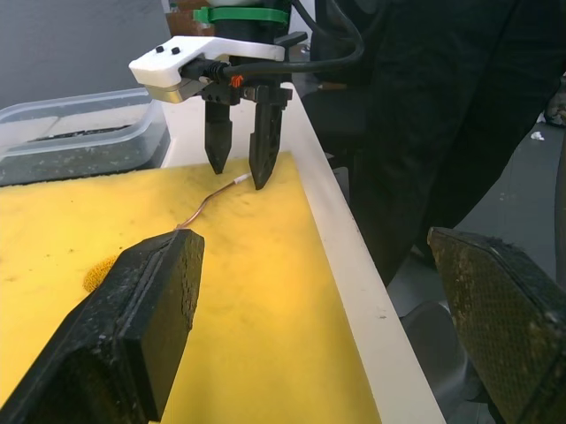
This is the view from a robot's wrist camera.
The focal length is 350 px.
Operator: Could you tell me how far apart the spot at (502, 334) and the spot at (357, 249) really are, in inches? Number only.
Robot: 7.2
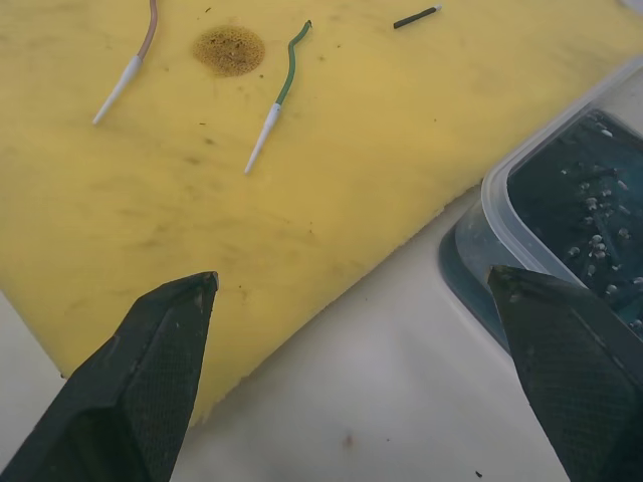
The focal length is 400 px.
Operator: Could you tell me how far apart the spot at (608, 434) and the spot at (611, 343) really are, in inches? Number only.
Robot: 0.6
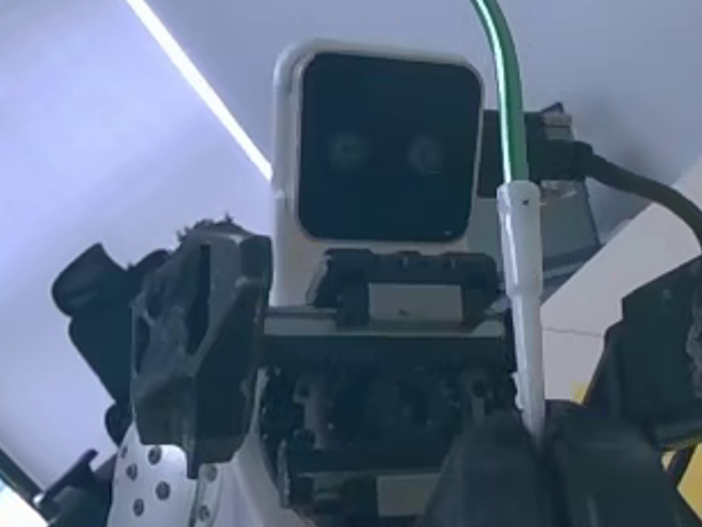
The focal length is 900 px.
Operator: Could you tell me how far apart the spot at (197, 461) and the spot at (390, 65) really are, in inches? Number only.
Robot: 3.9
